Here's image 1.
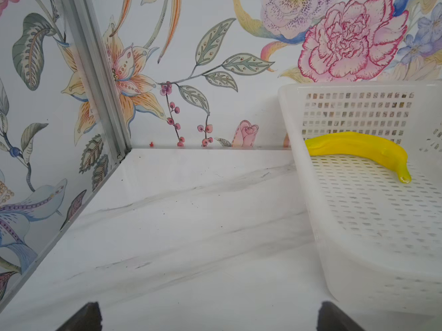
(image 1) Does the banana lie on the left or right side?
right

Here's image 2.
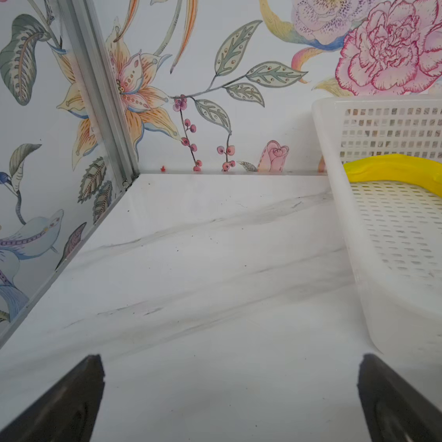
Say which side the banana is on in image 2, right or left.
right

